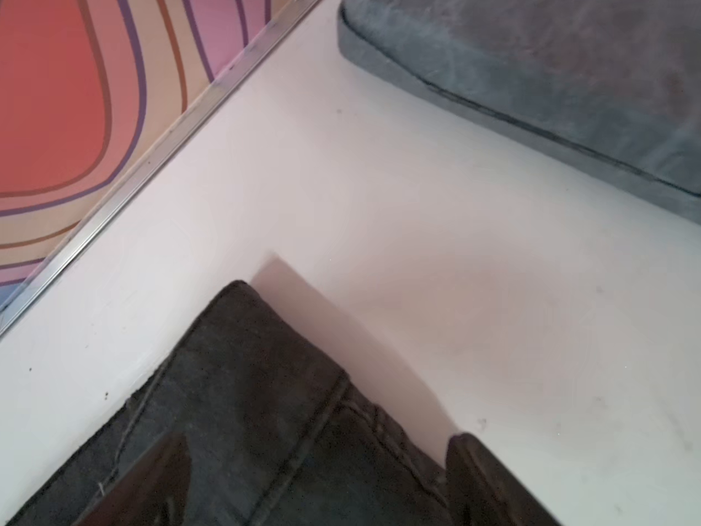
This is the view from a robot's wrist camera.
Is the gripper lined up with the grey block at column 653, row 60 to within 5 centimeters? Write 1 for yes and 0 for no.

0

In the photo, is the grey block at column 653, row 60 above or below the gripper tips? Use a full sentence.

In the photo, the grey block at column 653, row 60 is above the gripper tips.

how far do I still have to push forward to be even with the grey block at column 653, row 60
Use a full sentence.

Along the gripper's pointing direction, the grey block at column 653, row 60 lies ahead of the fingertips by 5.9 centimeters.

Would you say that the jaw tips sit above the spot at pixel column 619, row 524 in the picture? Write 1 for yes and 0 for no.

1.

